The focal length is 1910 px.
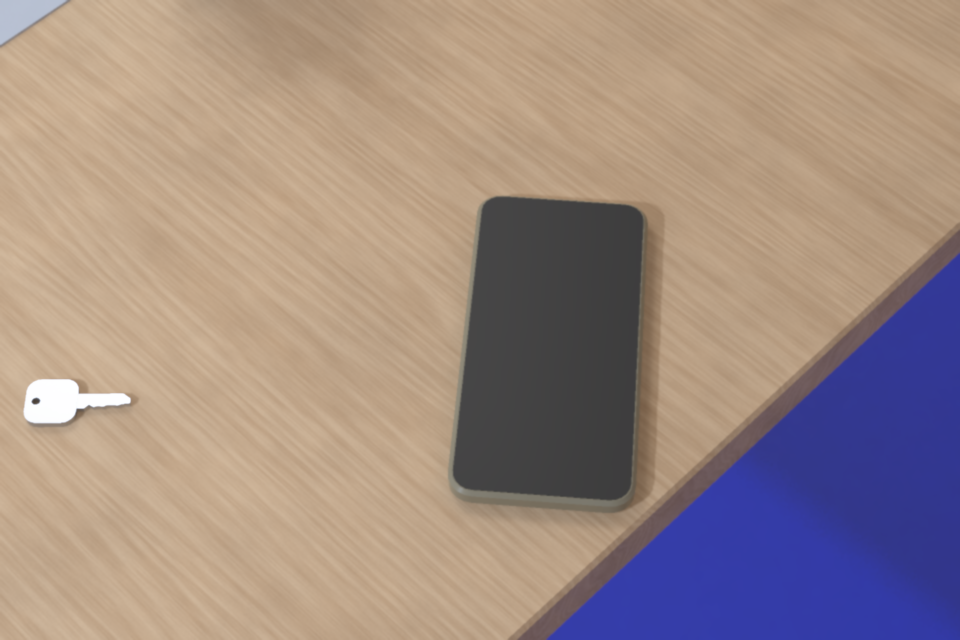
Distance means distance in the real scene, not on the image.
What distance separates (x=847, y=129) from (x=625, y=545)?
9.51 inches

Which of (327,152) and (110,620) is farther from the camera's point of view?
(327,152)

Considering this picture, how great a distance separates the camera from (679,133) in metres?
0.88

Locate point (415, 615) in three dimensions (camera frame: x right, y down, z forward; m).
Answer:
(-0.025, 0.113, 0.731)

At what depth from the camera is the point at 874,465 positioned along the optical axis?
164.4cm

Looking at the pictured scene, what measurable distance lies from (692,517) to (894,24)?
0.76 m

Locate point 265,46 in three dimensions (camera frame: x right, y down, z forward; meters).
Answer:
(-0.102, -0.130, 0.910)

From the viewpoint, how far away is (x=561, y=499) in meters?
0.75

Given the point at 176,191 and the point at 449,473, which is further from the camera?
the point at 176,191

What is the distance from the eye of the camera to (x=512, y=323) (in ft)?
2.63

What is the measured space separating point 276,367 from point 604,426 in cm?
14.0

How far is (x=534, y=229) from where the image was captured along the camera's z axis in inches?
32.80

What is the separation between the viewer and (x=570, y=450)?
766 millimetres

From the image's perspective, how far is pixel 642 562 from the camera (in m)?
1.59

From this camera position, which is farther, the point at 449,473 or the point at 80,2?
the point at 80,2

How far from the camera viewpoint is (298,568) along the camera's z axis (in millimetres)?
743

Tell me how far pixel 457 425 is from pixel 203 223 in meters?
0.16
